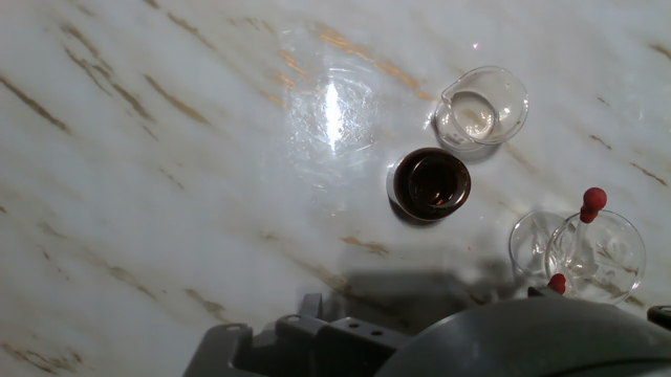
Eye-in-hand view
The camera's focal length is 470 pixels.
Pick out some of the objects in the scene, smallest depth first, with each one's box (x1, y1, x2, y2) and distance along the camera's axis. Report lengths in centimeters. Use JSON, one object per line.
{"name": "dropper with red bulb", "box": [566, 187, 607, 274], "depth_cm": 30.2}
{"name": "brown glass bottle", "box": [387, 148, 471, 221], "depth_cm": 33.4}
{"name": "clear glass beaker", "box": [435, 66, 528, 152], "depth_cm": 42.4}

